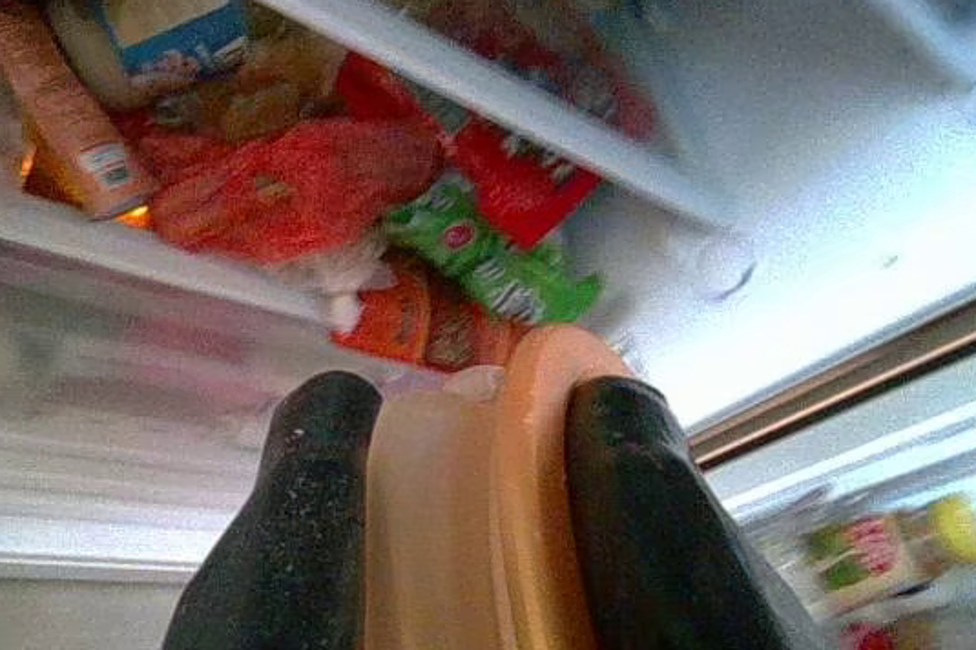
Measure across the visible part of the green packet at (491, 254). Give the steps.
Physical span ≈ 14.8 cm
Edges: (415, 201), (579, 316)
Apparent span = √((579 − 415)² + (316 − 201)²) = 200 px
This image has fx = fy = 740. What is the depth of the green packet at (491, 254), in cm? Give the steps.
Depth = focal length × physical span ÷ apparent span = 740 × 14.8 ÷ 200 = 54.8 cm
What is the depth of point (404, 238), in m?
0.504
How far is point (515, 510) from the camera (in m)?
0.074
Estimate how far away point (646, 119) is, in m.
0.559
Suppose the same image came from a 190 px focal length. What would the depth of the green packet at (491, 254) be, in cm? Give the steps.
Depth = focal length × physical span ÷ apparent span = 190 × 14.8 ÷ 200 = 14.1 cm
